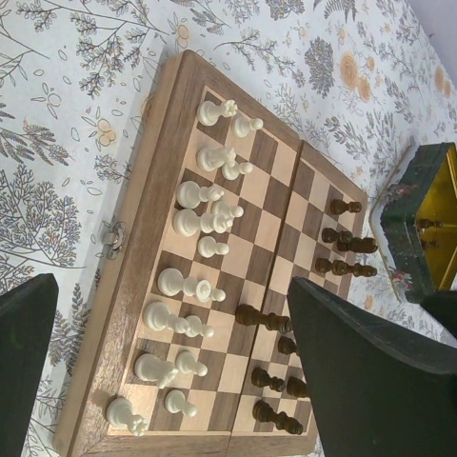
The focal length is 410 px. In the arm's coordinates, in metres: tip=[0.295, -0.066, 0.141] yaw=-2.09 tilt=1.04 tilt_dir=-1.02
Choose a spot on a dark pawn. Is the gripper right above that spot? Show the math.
Dark pawn: at (263, 413)
Going straight down, the gripper lands at: (38, 260)
Error right in the image ≈ 0.185 m
Error up in the image ≈ -0.138 m
Image right, in the arm's axes = (cos(yaw), sin(yaw)) = (cos(-2.09), sin(-2.09)) = (-0.496, -0.868)
Image up, in the arm's axes = (-sin(yaw), cos(yaw)) = (0.868, -0.496)
Move = error right × image right + error up × image up = 0.185 × (-0.496, -0.868) + (-0.138) × (0.868, -0.496) = (-0.212, -0.092) m
New position = tip + move = (0.295, -0.066) + (-0.212, -0.092) = (0.083, -0.158) m
Length of the move = √((-0.212)² + (-0.092)²) = 0.231 m
Lined up (within 0.02 m)? 0.231 ≥ 0.02, so no
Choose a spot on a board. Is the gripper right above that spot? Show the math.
Board: at (271, 237)
Going straight down, the gripper lands at: (38, 260)
Error right in the image ≈ 0.195 m
Error up in the image ≈ 0.013 m
Image right, in the arm's axes = (cos(yaw), sin(yaw)) = (cos(-2.09), sin(-2.09)) = (-0.496, -0.868)
Image up, in the arm's axes = (-sin(yaw), cos(yaw)) = (0.868, -0.496)
Move = error right × image right + error up × image up = 0.195 × (-0.496, -0.868) + 0.013 × (0.868, -0.496) = (-0.085, -0.176) m
New position = tip + move = (0.295, -0.066) + (-0.085, -0.176) = (0.210, -0.242) m
Length of the move = √((-0.085)² + (-0.176)²) = 0.195 m
Lined up (within 0.02 m)? 0.195 ≥ 0.02, so no
